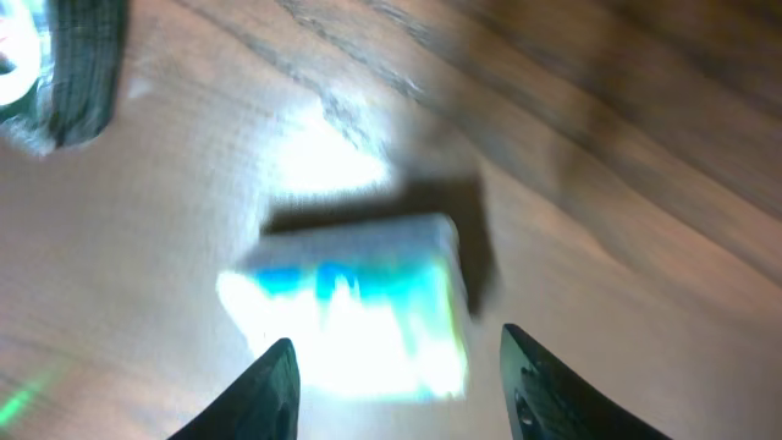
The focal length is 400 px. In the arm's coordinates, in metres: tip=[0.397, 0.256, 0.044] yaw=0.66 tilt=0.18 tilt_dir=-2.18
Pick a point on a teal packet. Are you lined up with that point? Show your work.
Teal packet: at (351, 289)
Spot straight below the gripper: (400, 304)
Offset right in the picture ≈ -0.015 m
Offset up in the picture ≈ 0.003 m
Picture right, in the arm's axes = (cos(yaw), sin(yaw)) = (cos(0.66), sin(0.66)) = (0.790, 0.613)
Picture up, in the arm's axes = (-sin(yaw), cos(yaw)) = (-0.613, 0.790)
Move = offset right × picture right + offset up × picture up = -0.015 × (0.790, 0.613) + 0.003 × (-0.613, 0.790) = (-0.014, -0.007) m
New position = tip + move = (0.397, 0.256) + (-0.014, -0.007) = (0.383, 0.249) m
Distance to move = √((-0.014)² + (-0.007)²) = 0.016 m
Lined up (within 0.02 m)? 0.016 < 0.02, so yes
